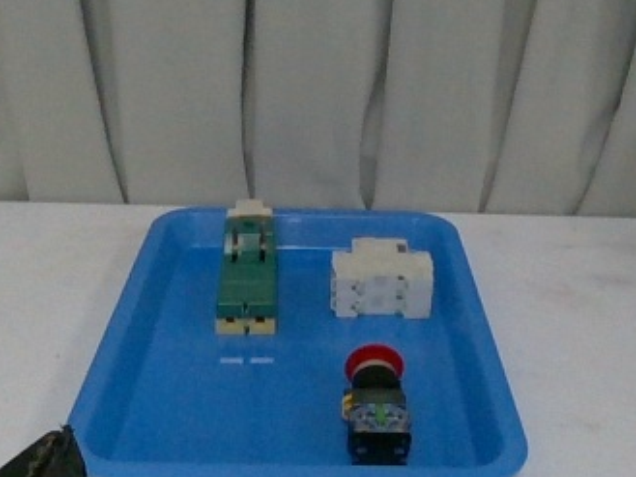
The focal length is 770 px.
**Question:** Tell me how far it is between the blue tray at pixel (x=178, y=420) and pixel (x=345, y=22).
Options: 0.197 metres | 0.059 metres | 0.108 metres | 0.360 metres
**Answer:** 0.360 metres

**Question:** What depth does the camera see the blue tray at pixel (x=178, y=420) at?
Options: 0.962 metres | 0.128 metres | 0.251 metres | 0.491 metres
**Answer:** 0.491 metres

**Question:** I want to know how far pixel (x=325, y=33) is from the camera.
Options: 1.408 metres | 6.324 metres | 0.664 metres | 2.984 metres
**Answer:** 0.664 metres

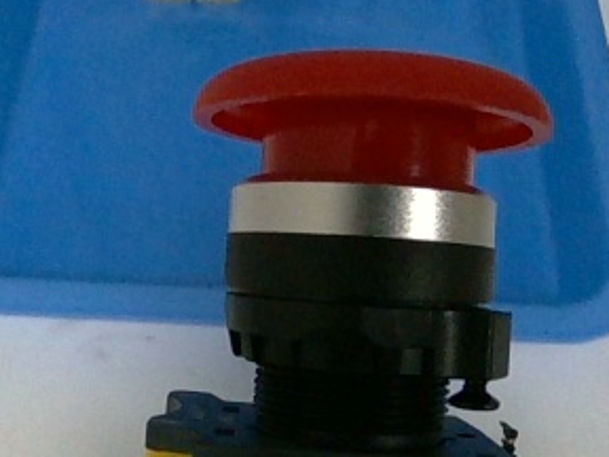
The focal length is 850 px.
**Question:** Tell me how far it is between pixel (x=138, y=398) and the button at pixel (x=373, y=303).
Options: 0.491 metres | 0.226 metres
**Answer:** 0.226 metres

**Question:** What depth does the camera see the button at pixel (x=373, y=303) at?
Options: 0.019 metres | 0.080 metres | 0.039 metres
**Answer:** 0.080 metres

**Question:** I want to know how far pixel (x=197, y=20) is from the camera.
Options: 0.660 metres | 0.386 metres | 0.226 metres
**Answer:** 0.386 metres

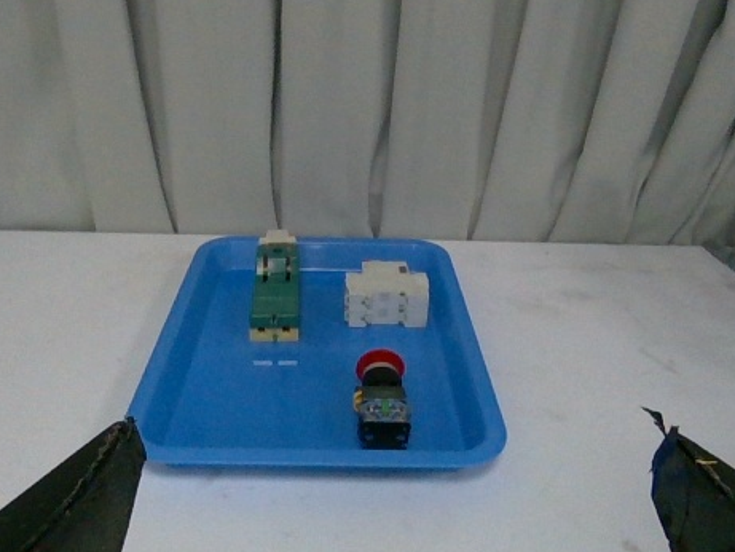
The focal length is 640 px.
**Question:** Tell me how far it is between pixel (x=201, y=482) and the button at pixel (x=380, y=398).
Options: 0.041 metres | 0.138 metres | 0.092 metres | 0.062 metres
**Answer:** 0.138 metres

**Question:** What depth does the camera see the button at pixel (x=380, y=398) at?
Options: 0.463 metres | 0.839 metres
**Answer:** 0.463 metres

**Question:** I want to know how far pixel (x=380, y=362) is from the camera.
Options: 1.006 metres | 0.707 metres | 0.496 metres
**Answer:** 0.496 metres

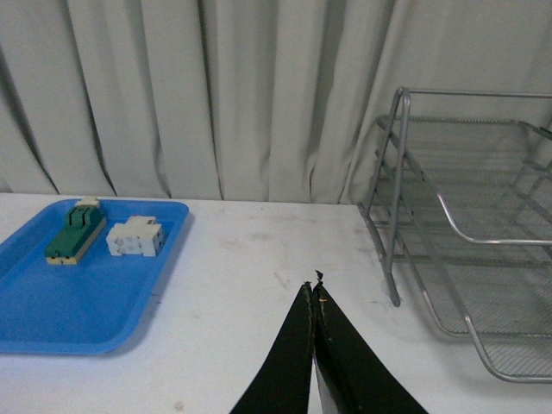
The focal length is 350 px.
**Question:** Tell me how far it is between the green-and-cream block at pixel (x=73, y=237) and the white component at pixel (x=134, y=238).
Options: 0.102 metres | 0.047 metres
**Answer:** 0.102 metres

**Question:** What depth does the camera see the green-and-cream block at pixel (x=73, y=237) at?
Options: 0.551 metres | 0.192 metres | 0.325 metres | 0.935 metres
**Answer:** 0.551 metres

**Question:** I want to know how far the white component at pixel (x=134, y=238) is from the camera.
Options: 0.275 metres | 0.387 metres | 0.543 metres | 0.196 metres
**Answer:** 0.543 metres

